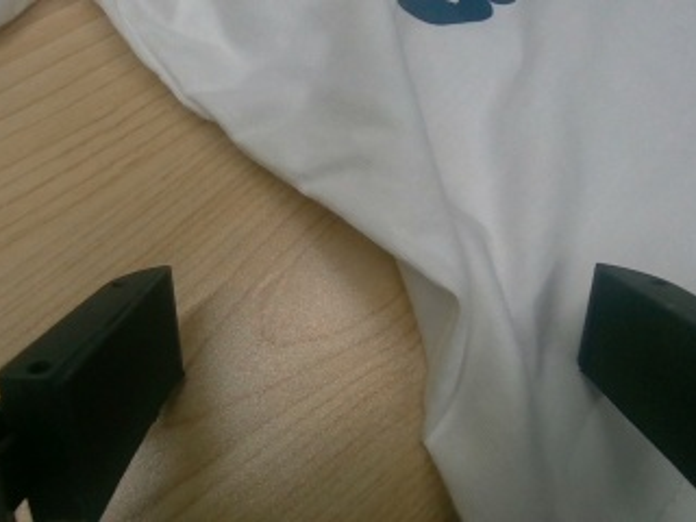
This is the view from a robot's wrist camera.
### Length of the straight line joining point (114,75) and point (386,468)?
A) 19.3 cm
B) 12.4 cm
B

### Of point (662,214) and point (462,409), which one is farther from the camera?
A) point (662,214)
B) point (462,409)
A

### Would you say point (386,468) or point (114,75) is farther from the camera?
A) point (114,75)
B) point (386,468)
A

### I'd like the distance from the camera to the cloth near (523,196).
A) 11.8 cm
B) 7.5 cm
A

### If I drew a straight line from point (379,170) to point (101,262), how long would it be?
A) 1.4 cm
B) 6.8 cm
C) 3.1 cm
B

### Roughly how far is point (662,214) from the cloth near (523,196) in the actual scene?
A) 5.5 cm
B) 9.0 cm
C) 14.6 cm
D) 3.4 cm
D

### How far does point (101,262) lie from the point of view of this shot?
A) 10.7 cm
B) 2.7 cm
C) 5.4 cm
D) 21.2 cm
A

